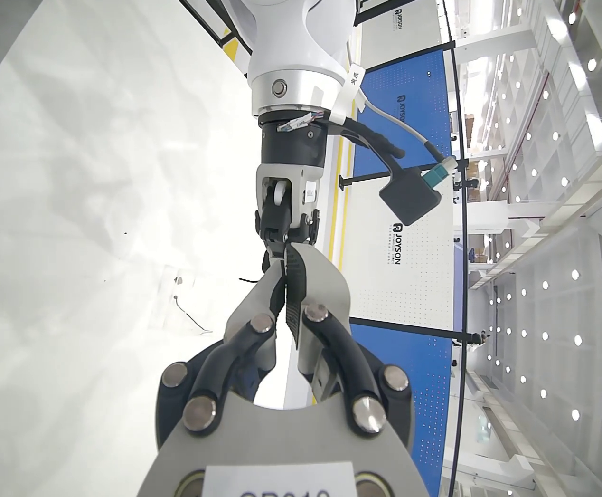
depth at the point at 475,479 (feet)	11.9
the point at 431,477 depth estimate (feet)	5.0
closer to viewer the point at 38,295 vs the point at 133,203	point at 38,295
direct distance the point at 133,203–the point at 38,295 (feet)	0.4
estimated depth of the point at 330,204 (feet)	7.3
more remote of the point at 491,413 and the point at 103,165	point at 491,413
